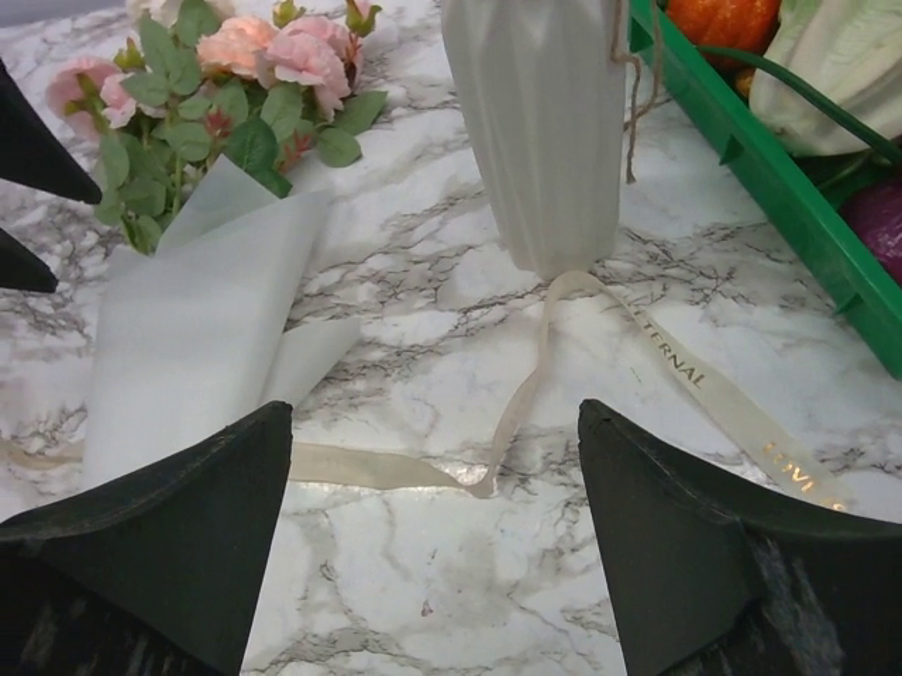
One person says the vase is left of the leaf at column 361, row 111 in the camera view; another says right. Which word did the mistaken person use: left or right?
Left
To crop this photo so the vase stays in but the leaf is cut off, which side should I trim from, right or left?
Left
